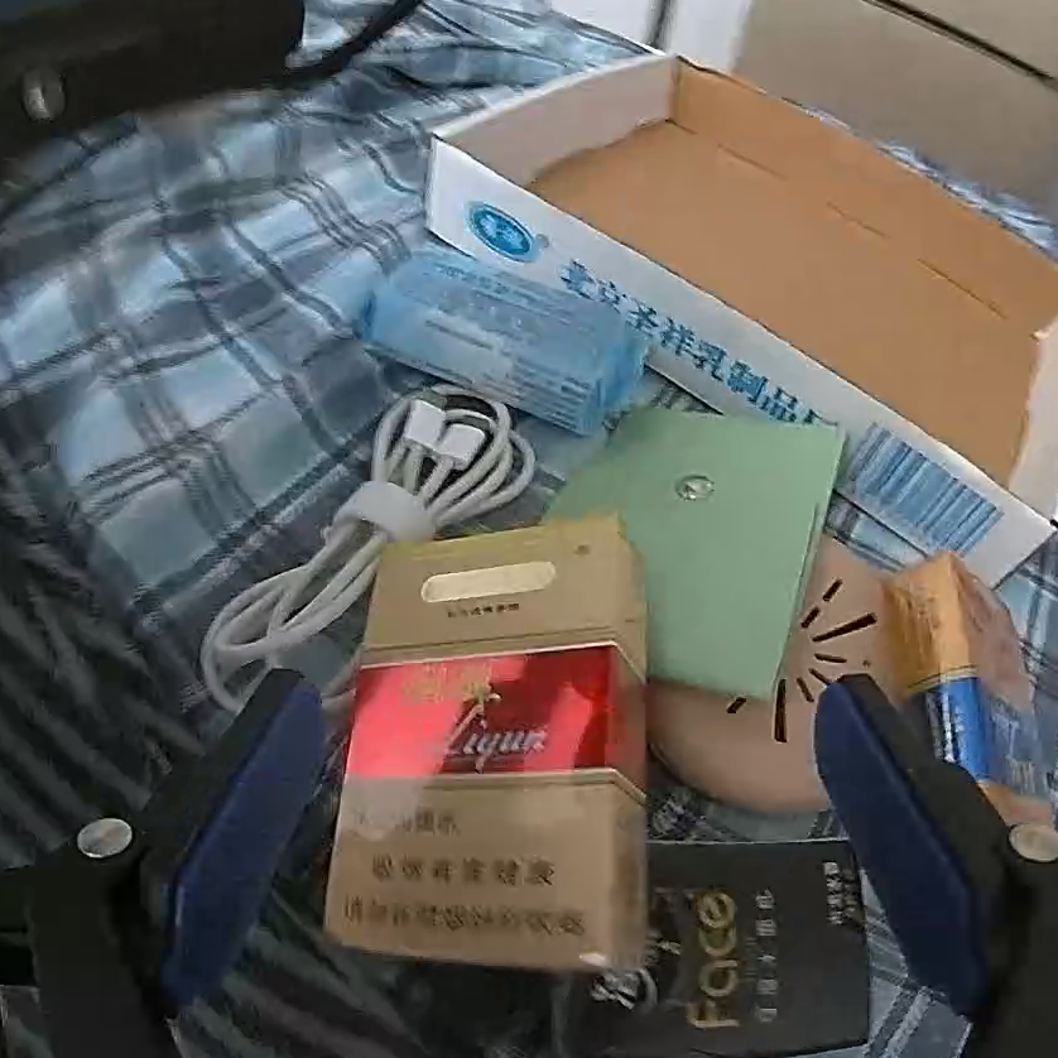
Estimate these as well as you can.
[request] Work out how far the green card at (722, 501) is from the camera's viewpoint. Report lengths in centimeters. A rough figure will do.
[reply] 20cm from the camera.
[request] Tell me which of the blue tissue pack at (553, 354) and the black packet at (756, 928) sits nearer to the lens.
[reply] Should be the black packet.
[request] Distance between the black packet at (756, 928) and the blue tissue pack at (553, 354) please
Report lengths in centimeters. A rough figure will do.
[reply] Around 15cm.
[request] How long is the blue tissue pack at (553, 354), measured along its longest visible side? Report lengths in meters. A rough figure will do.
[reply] 0.08m end to end.
